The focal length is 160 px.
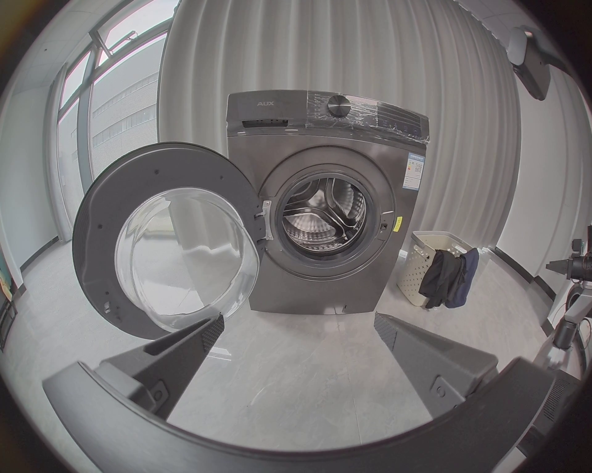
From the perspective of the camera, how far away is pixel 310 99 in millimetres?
328

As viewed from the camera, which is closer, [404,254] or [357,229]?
[357,229]

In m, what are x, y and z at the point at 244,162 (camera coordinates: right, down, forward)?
(-0.140, -0.206, 0.410)

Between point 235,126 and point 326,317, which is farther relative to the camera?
point 326,317

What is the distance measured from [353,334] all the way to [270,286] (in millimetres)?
424

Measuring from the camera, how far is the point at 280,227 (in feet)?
1.646

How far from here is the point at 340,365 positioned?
1.624 ft

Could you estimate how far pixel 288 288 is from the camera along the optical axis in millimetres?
619

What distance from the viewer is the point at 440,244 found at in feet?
2.678

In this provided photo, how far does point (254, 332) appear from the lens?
0.618 metres

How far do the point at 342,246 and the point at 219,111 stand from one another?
983 mm

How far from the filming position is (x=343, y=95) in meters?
0.319

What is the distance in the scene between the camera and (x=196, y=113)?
714 mm

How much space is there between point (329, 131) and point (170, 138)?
3.370 ft

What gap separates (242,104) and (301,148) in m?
0.200

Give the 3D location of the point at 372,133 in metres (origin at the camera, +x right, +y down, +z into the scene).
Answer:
(0.206, -0.275, 0.359)

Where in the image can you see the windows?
[113, 99]

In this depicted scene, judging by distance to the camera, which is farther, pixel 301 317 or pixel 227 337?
pixel 301 317
